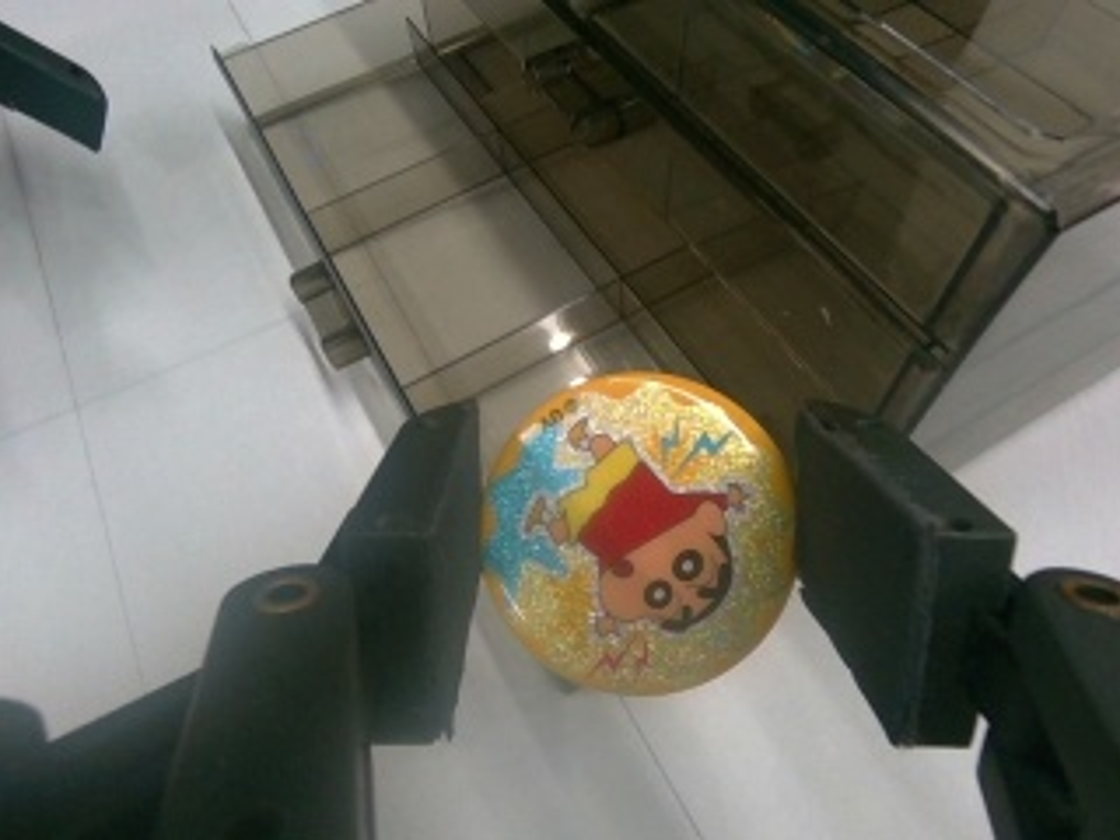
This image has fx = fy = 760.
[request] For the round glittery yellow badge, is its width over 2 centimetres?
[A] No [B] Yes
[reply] [B] Yes
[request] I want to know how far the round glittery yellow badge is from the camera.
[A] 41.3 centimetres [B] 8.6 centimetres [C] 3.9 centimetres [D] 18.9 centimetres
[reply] [B] 8.6 centimetres
